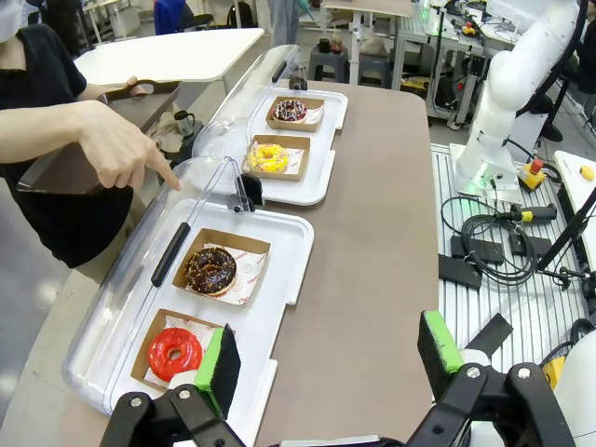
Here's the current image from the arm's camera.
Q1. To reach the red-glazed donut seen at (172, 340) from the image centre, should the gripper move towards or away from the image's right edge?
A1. Away from

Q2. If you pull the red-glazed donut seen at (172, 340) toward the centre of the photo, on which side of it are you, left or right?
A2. Right

